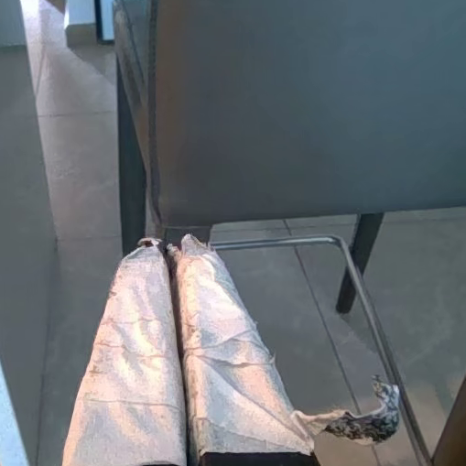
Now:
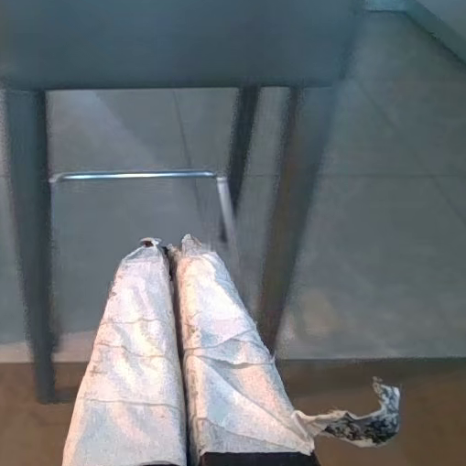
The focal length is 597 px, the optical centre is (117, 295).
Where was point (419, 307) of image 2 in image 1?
out of view
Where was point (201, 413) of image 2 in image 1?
on the gripper
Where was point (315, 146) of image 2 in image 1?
out of view
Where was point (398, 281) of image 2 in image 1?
out of view
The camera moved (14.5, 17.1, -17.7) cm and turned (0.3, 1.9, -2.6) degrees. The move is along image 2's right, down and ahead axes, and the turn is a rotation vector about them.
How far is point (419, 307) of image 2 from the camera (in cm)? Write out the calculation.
Same point in image 1: out of view, so can't triangulate
Depth: about 114.8 cm
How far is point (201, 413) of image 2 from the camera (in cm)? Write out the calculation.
Same point in image 1: it moves with the camera, so can't triangulate
Depth: about 9.0 cm
